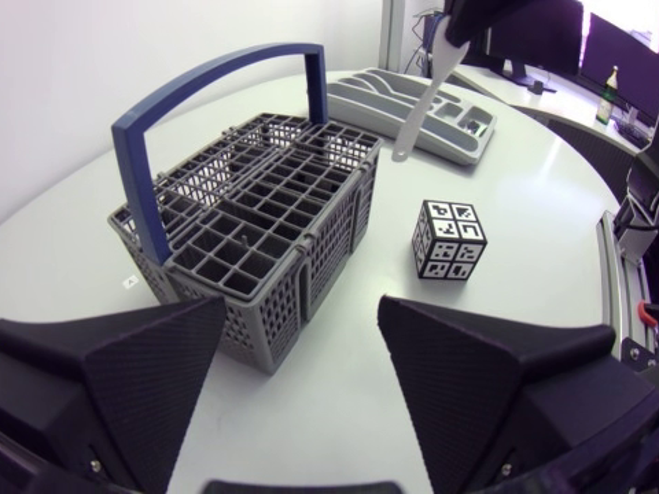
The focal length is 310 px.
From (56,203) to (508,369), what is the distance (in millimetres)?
611

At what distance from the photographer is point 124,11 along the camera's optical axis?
375 mm

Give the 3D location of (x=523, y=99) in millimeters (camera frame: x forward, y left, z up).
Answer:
(899, -739, 524)

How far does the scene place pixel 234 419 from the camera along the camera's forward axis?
214 mm

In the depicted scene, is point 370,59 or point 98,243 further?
point 370,59

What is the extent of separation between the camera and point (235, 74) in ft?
2.335

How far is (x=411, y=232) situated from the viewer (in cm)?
37.4

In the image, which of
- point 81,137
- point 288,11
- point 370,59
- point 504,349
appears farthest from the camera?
point 370,59

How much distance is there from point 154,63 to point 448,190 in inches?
24.94

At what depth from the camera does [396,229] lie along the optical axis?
0.376 m

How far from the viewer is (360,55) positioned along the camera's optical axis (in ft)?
3.799

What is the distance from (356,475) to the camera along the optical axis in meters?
0.189

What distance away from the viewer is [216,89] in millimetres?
685

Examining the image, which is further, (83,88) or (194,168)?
(83,88)

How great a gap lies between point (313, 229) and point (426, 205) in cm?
16.7

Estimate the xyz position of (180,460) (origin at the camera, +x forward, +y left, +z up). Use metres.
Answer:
(0.181, 0.110, -0.171)

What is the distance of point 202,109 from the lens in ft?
2.094

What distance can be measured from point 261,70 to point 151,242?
2.627 feet

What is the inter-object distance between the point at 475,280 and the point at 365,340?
0.149 meters

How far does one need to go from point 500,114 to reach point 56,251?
1025 mm

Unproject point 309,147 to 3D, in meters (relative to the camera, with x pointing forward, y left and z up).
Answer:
(0.271, 0.017, 0.090)

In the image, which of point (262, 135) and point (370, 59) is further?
point (370, 59)

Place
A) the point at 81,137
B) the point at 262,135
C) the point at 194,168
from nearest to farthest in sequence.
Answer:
the point at 194,168 < the point at 262,135 < the point at 81,137
